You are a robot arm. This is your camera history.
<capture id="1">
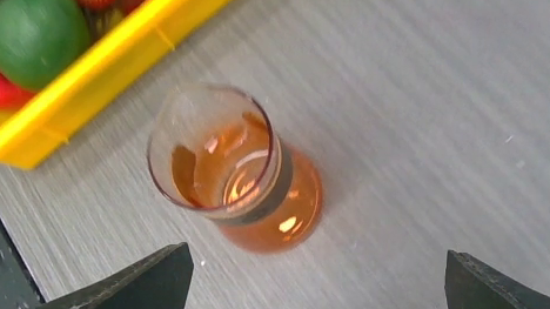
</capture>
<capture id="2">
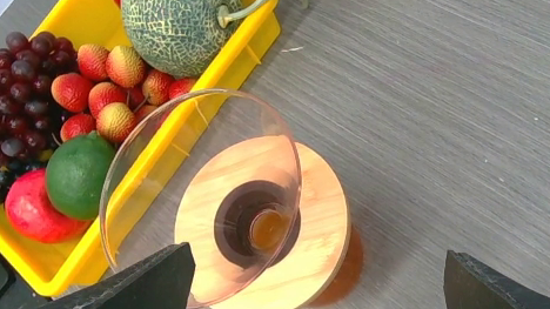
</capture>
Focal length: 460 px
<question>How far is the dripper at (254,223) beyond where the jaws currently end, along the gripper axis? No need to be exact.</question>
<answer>10 cm</answer>
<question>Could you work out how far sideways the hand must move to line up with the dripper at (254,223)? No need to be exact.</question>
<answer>4 cm left</answer>
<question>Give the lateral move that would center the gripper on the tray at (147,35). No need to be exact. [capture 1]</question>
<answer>14 cm left</answer>
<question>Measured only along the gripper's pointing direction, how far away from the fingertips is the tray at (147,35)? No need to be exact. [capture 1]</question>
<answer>26 cm</answer>
